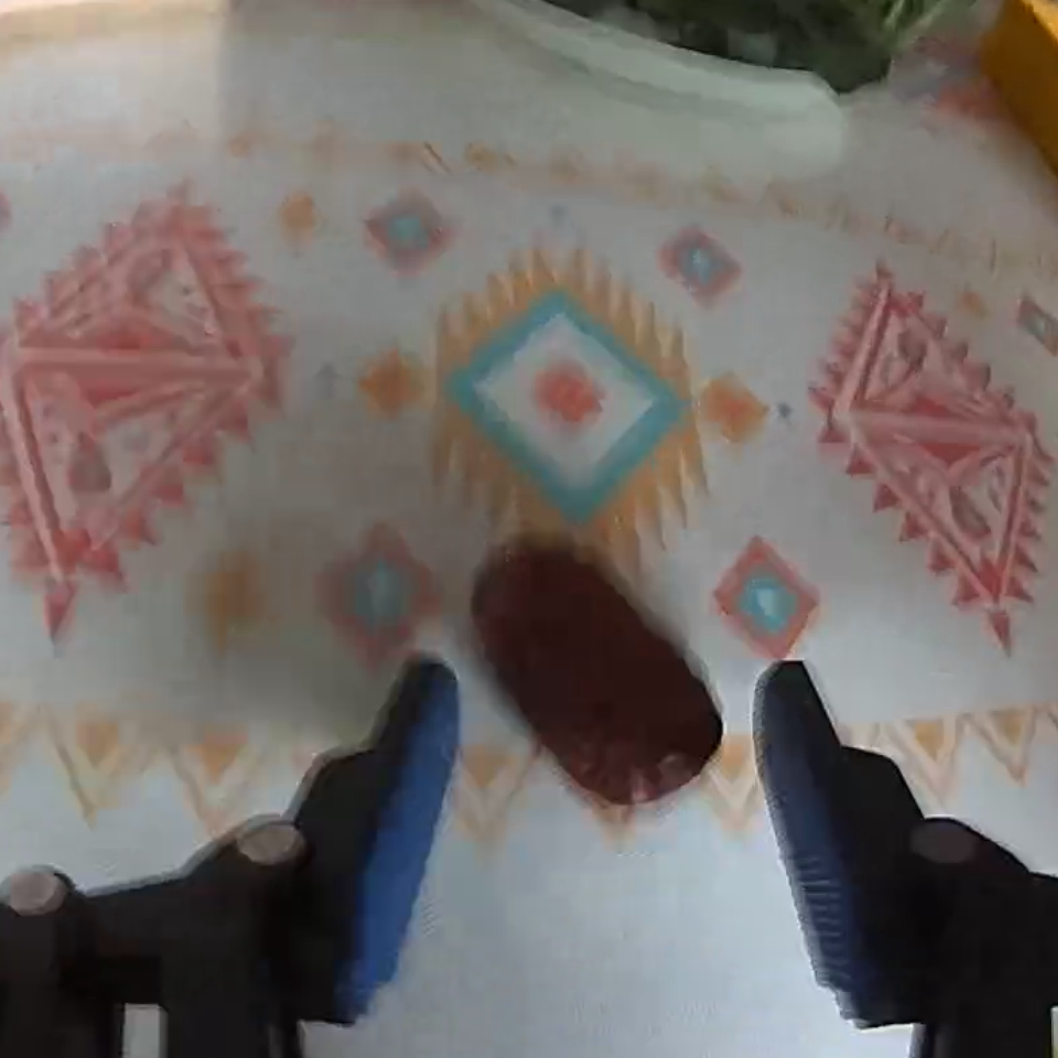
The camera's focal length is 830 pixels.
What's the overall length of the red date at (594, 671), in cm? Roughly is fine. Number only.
4
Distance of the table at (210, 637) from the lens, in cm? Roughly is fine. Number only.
12
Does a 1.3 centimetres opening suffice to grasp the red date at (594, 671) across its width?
No
